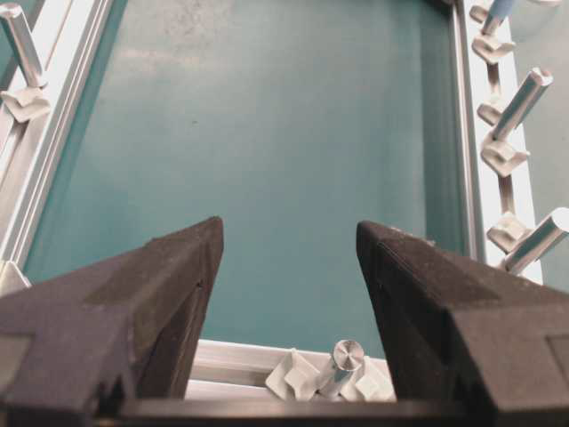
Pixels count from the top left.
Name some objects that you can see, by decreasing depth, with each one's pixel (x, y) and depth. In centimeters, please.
white plastic bracket: [491, 49], 36.0 cm
aluminum profile rail: [66, 34], 35.0 cm
white plastic bracket: [491, 111], 33.5 cm
white plastic bracket: [501, 157], 32.1 cm
aluminum profile rail: [488, 196], 31.7 cm
white plastic bracket: [26, 104], 31.3 cm
white plastic bracket: [508, 231], 29.7 cm
silver metal peg: [538, 79], 28.7 cm
silver metal peg: [13, 20], 28.3 cm
aluminum profile rail: [226, 370], 25.9 cm
white plastic bracket: [368, 384], 25.4 cm
white plastic bracket: [294, 378], 25.2 cm
silver metal peg: [555, 227], 25.0 cm
silver metal peg: [347, 358], 21.3 cm

